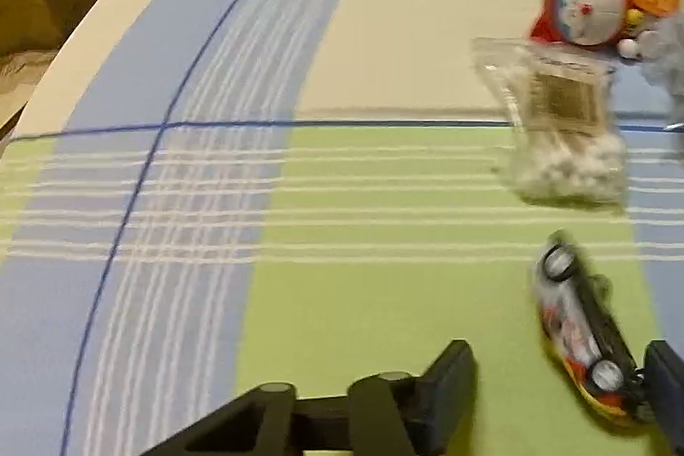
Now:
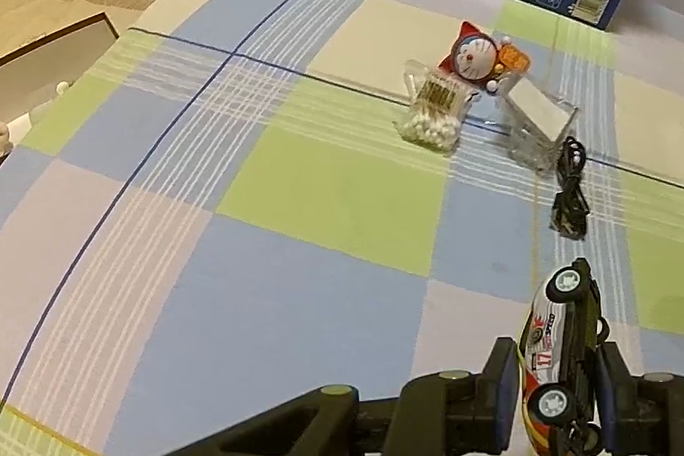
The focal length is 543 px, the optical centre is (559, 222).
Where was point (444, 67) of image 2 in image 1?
[540, 35]
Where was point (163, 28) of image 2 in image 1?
[54, 121]
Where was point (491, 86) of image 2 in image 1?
[627, 49]
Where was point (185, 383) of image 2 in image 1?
out of view
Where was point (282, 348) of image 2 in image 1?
out of view
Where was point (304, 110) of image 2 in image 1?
[317, 202]
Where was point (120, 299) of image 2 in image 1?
out of view
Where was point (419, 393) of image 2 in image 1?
on the gripper
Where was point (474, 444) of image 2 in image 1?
on the gripper
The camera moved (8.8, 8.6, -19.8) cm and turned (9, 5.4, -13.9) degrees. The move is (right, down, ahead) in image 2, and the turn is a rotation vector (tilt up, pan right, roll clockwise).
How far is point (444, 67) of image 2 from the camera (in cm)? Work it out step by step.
Match in image 1: (540, 35)
Lens distortion: too large to triangulate
Estimated depth ≈ 47.9 cm
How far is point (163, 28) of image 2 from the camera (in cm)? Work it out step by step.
Match in image 1: (54, 121)
Lens distortion: too large to triangulate
Estimated depth ≈ 38.4 cm
